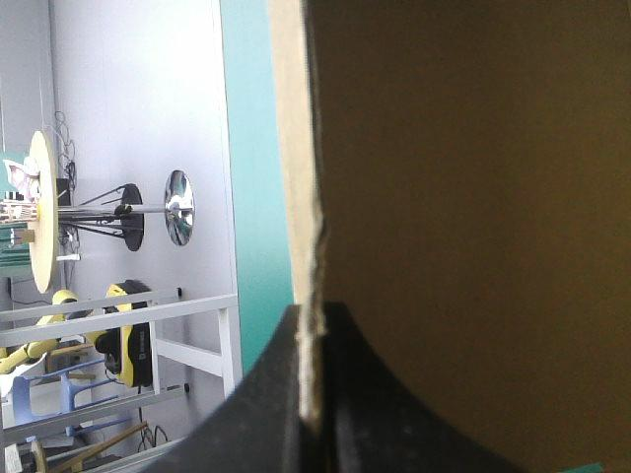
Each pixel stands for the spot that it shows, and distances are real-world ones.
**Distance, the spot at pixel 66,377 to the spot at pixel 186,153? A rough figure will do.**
The distance is about 254 cm.

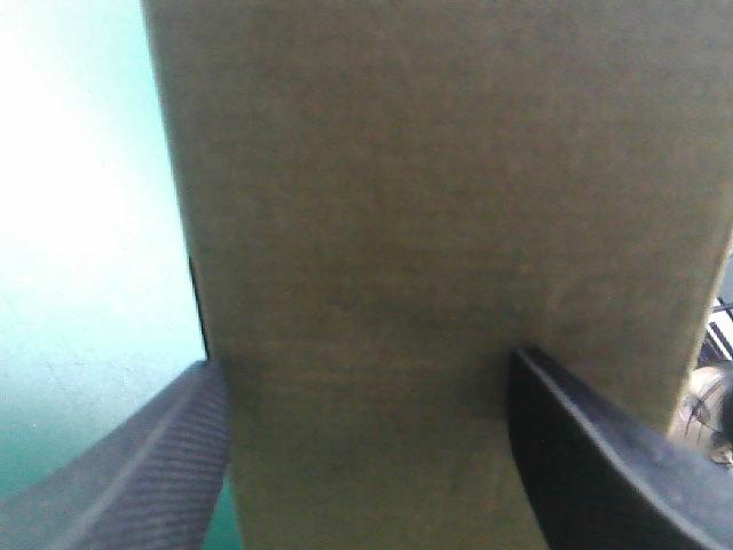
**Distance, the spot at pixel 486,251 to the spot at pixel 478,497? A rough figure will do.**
The distance is about 6 cm.

